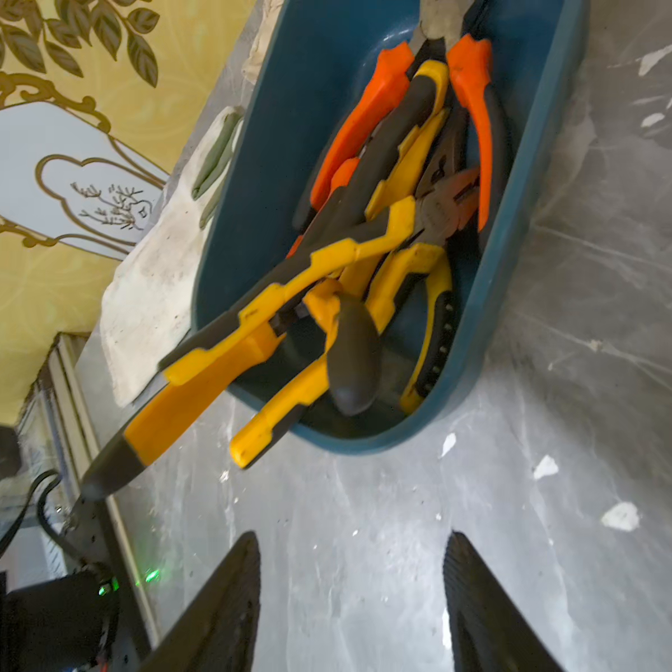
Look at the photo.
Determine if the end effector, advanced 0.45m along its pointing direction, would still be short of the blue storage box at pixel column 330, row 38.
=> No.
Measure how far the blue storage box sits above or below the gripper's centerline in the wrist view.
=> That's 0.138m up, gripper frame.
Which direction and how far sideways to align the fingertips with the blue storage box?
=> Approximately 0.010m to the left.
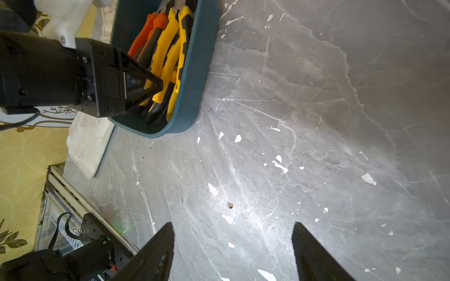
Determine if the end effector, advanced 0.1m along its pointing direction, would still be short of the dark teal storage box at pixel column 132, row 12.
=> Yes.
Measure how far the dark teal storage box sits above or below the gripper's centerline in the wrist view.
=> That's 0.150m up, gripper frame.
Which direction and how far sideways to align the fingertips with the dark teal storage box?
=> Approximately 0.165m to the left.
